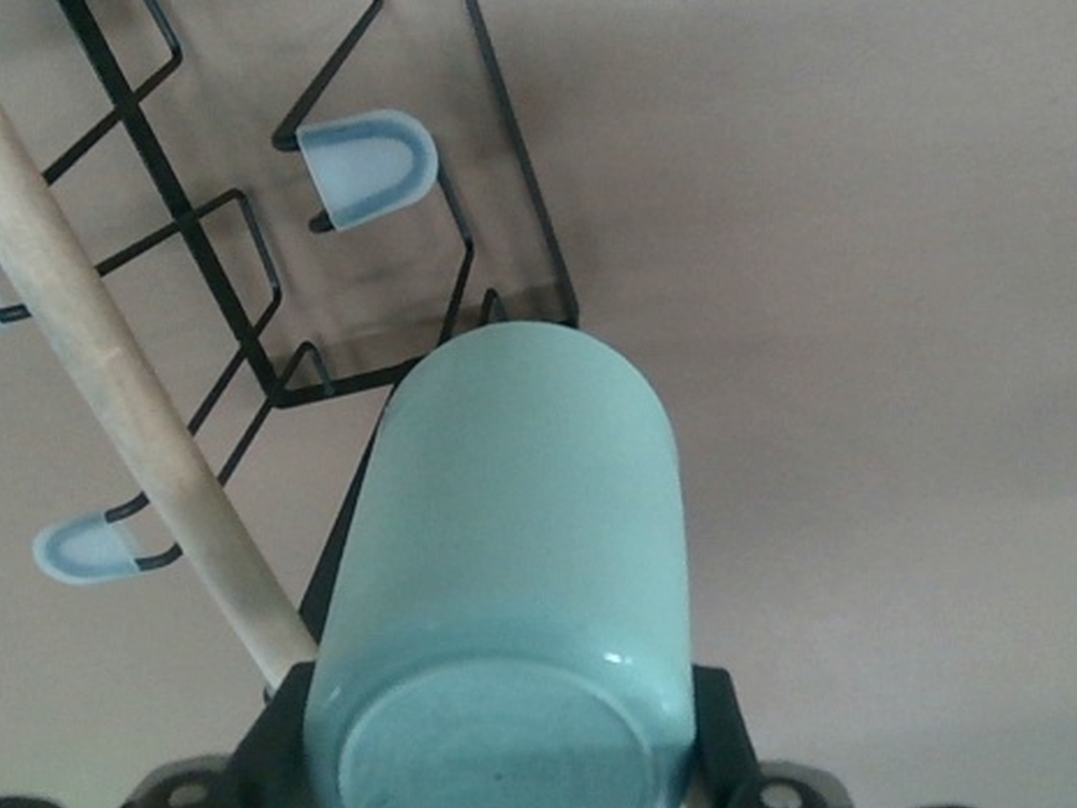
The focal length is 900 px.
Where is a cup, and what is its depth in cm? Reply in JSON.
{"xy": [515, 614], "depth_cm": 12.1}
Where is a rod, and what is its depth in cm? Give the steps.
Location: (38, 267)
Endpoints: (10, 282), (78, 242)
Span in the image = √((78 − 10)² + (282 − 242)²) = 79 px
True span ≈ 1.3 cm
Distance = focal length × true span ÷ span in the image = 900 × 1.3 ÷ 79 = 14.8 cm
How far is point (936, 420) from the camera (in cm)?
37.5
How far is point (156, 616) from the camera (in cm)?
43.5
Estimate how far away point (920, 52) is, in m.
0.303
